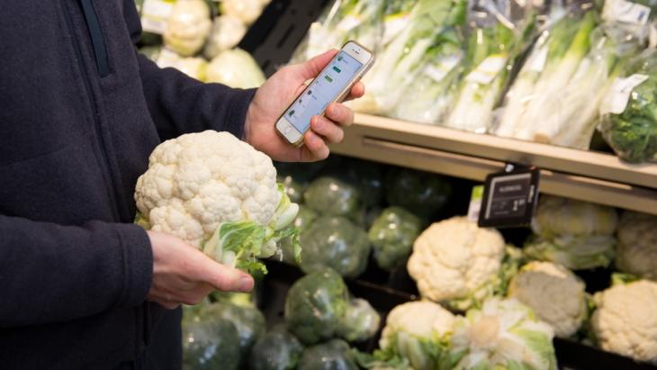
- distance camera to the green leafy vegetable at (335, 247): 1.8 meters
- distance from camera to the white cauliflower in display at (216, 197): 1.1 meters
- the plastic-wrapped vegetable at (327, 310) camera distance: 1.7 meters
